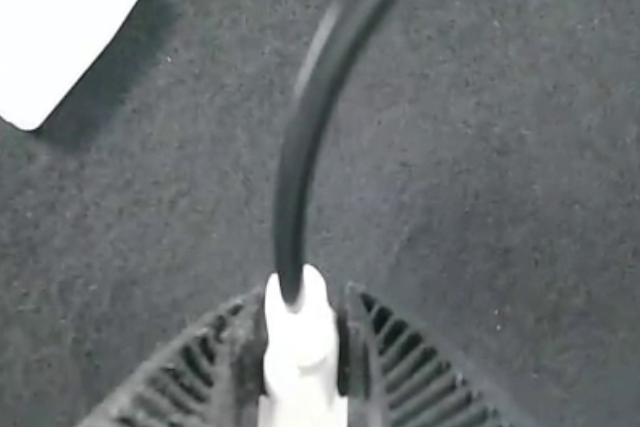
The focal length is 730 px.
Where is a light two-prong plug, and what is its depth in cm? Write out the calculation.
Position in the image: (294, 388)
Edge pixels: (264, 359), (336, 359)
Size in pixels = 336 - 264 = 72 px
True size ≈ 1.2 cm
Distance from the camera = focal length * true size / size in pixels = 730 * 1.2 / 72 = 12.2 cm
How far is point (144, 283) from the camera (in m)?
0.18
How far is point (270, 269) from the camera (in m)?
0.18
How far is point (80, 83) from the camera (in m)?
0.19
